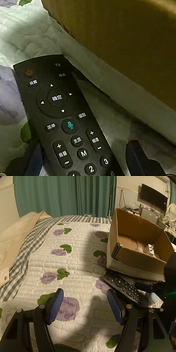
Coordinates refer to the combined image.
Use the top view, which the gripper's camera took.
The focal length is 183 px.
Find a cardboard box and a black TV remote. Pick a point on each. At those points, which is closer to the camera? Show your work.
Cardboard box: pixel (174, 39), depth ≈ 5.3 cm
Black TV remote: pixel (77, 148), depth ≈ 11.1 cm
Depths: 5.3 < 11.1
Closer to the camera: cardboard box
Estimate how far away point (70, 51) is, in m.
0.114
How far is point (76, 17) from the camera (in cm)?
8.0
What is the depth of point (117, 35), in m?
0.071
